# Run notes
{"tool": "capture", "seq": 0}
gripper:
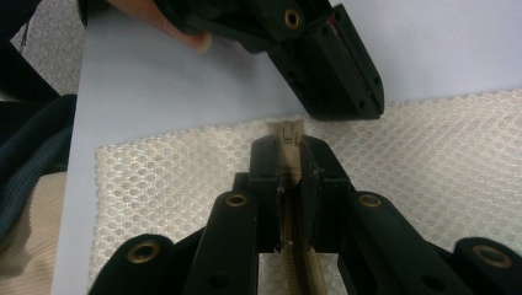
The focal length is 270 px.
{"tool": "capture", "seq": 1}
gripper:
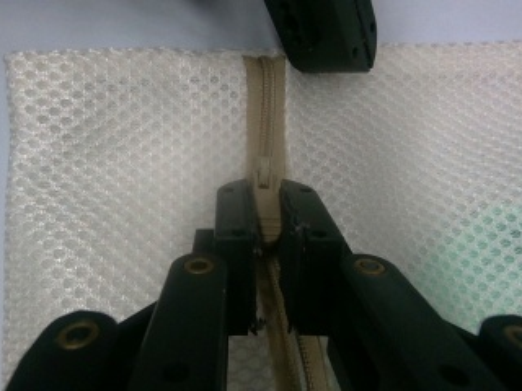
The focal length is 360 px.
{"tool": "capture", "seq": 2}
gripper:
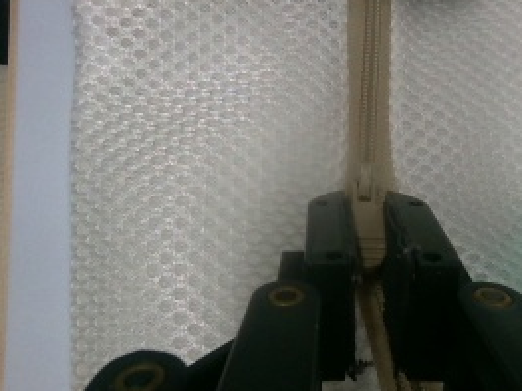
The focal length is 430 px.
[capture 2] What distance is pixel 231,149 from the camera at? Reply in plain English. Depth: 12.3 centimeters.
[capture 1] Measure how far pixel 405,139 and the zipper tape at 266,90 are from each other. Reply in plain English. It comes to 5.4 centimeters.
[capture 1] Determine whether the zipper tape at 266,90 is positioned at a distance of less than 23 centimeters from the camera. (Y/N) Y
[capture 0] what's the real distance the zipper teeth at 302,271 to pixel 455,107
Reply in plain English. They're about 10.2 centimeters apart.
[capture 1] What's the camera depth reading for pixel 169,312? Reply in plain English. I'd say 5.7 centimeters.
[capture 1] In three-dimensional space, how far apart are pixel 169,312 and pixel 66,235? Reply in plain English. About 6.6 centimeters apart.
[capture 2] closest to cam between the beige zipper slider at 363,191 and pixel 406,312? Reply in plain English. The closer one is pixel 406,312.
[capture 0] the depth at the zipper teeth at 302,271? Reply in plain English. Approximately 8.6 centimeters.
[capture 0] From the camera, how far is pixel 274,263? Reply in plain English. 8.9 centimeters from the camera.
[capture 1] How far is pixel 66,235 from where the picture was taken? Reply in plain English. 10.5 centimeters from the camera.
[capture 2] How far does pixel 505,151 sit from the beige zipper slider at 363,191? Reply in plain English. Best guess: 5.5 centimeters.
